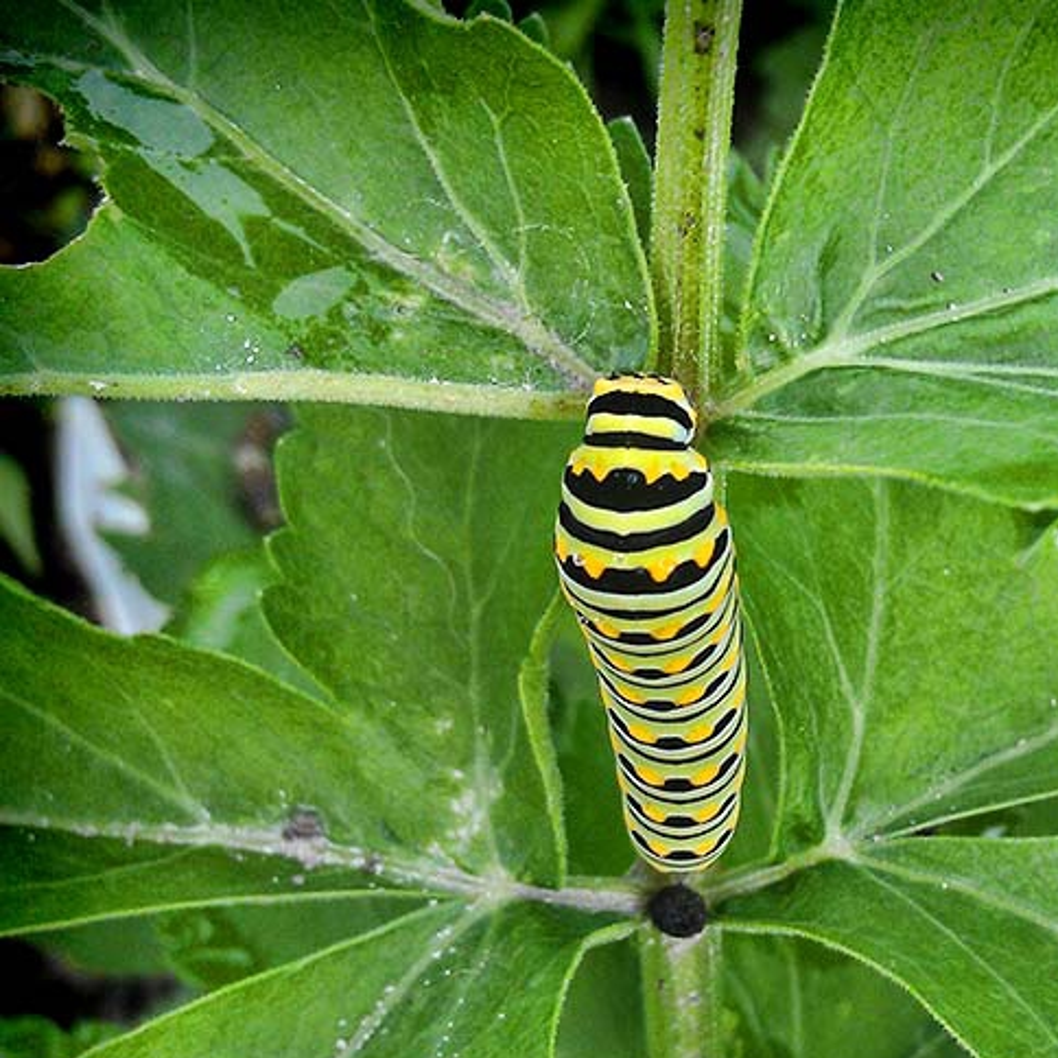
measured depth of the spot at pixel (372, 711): 20 centimetres
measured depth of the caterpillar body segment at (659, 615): 18 centimetres
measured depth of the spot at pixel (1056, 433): 16 centimetres
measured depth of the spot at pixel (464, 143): 18 centimetres
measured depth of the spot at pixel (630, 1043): 24 centimetres
